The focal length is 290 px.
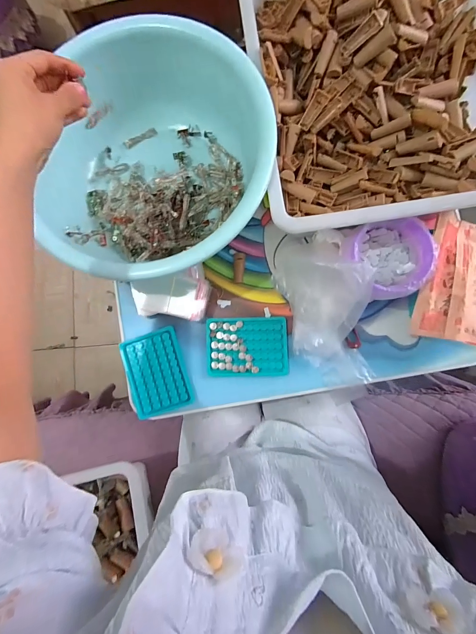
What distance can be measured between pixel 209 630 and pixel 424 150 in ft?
1.744

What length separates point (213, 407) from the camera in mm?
477

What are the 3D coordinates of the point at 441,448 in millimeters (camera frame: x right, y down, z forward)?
(342, 221, 493)

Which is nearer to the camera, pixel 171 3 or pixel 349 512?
pixel 349 512

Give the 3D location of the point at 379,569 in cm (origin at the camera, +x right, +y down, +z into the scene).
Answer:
(12.1, 21.6, 25.0)

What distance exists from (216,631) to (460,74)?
0.637 meters

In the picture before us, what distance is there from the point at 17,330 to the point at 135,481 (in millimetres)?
302

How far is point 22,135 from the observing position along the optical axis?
25.0 cm

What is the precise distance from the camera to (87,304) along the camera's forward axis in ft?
3.494

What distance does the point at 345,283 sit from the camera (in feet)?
1.295

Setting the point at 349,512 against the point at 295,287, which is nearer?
the point at 349,512

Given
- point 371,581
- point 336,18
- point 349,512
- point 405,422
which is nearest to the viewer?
point 371,581

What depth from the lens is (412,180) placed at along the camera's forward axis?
0.407m

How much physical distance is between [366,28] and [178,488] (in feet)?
2.193

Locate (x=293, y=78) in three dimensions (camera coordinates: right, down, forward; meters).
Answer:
(0.082, -0.351, 0.431)

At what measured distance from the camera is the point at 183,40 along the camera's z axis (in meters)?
0.394

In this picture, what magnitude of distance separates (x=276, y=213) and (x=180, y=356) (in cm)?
26.9

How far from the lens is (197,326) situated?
486mm

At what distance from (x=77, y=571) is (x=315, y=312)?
375 millimetres

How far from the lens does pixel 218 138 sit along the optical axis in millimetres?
505

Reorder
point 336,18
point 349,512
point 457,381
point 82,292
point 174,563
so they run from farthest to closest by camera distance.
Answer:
point 82,292, point 457,381, point 336,18, point 349,512, point 174,563

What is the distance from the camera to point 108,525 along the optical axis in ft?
1.547

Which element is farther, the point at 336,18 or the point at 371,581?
the point at 336,18
